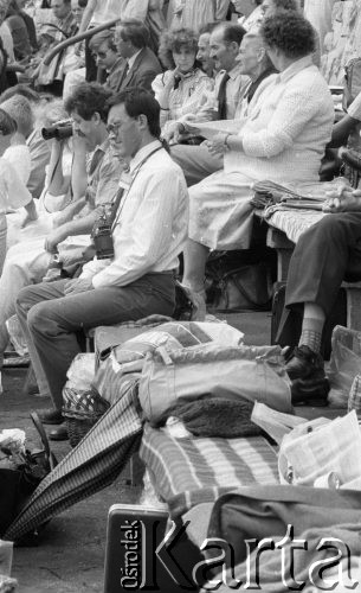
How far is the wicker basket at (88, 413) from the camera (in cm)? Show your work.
Endpoints: (73, 388), (73, 447)
Physical size ≈ 26.7 cm
Apparent size = 447 − 388 = 59 px
Focal length ≈ 2170 px
Distance from the camera = focal length × physical size / apparent size = 2170 × 26.7 / 59 = 982.0 cm
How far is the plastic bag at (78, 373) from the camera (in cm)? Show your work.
Endpoints: (82, 353), (81, 390)
Physical size ≈ 17.1 cm
Apparent size = √((82 − 81)² + (390 − 353)²) = 37 px
Distance from the camera = focal length × physical size / apparent size = 2170 × 17.1 / 37 = 1002.9 cm
